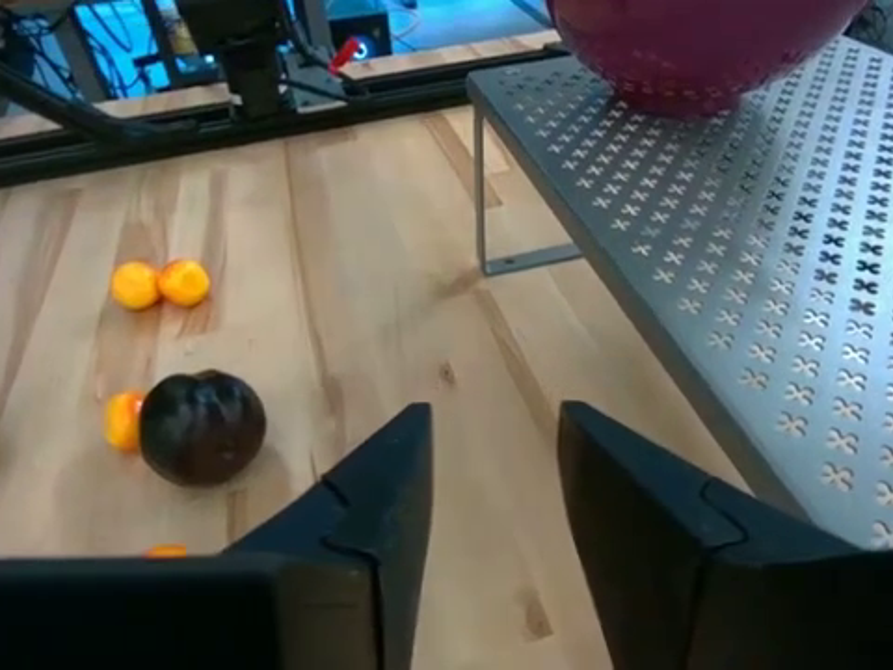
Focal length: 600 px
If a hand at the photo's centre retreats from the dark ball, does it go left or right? Right.
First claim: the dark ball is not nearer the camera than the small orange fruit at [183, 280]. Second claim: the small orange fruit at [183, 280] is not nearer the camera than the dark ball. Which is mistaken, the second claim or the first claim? The first claim.
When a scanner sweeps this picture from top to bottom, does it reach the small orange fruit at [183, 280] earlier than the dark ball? Yes.
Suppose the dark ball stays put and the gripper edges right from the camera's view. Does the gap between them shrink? No.
